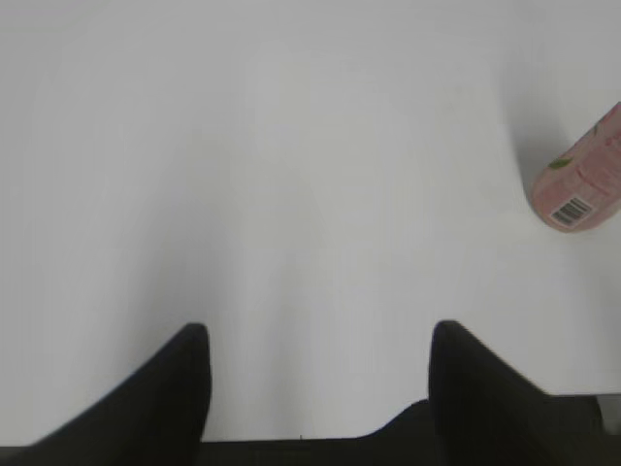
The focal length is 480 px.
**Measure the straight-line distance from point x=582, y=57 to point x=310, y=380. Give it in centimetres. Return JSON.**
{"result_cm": 45.5}

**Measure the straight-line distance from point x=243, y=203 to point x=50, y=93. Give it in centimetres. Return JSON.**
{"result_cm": 20.0}

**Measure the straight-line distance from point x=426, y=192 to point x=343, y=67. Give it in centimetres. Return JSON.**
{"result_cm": 15.5}

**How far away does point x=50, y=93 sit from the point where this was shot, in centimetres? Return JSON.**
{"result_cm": 42.4}

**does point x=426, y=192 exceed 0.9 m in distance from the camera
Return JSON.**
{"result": false}

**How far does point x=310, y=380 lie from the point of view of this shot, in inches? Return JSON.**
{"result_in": 13.4}

